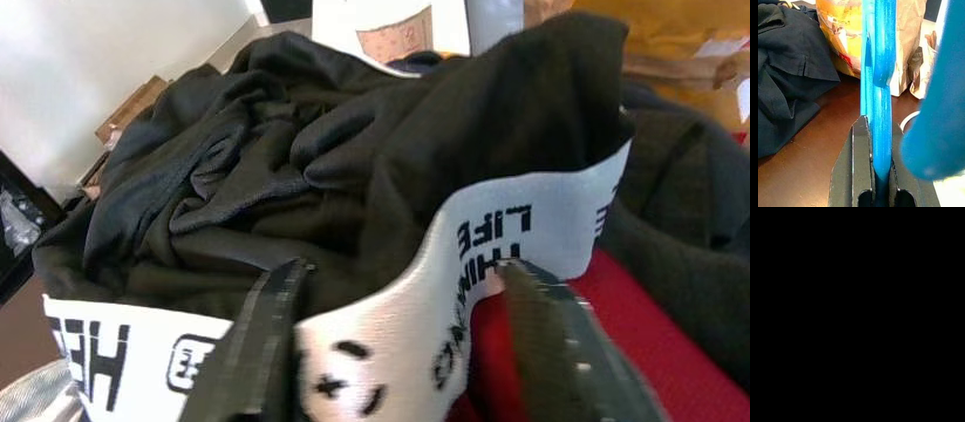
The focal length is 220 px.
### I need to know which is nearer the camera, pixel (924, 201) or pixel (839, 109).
pixel (924, 201)

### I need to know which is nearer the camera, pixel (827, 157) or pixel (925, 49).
pixel (827, 157)

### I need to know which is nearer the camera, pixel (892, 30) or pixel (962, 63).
pixel (962, 63)

